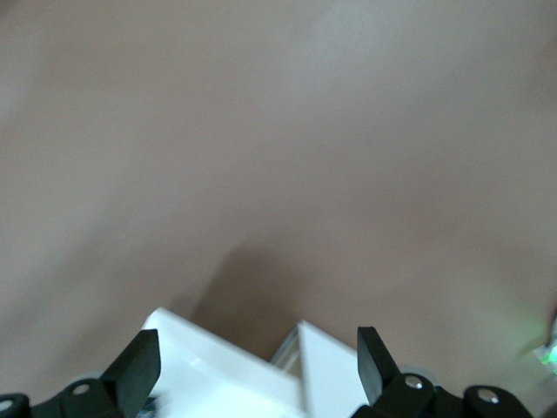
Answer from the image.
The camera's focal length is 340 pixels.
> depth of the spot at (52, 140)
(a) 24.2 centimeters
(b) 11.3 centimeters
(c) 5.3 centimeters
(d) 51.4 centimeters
(d) 51.4 centimeters
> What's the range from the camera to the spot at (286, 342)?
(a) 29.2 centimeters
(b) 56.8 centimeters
(b) 56.8 centimeters
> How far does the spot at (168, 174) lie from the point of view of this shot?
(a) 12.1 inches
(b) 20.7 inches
(b) 20.7 inches
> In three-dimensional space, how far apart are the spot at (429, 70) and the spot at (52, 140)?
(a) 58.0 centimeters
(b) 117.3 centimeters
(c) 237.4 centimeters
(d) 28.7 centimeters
(a) 58.0 centimeters
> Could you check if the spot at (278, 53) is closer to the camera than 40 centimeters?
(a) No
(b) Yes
(a) No
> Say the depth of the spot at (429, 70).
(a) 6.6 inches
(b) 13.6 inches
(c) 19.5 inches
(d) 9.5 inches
(c) 19.5 inches
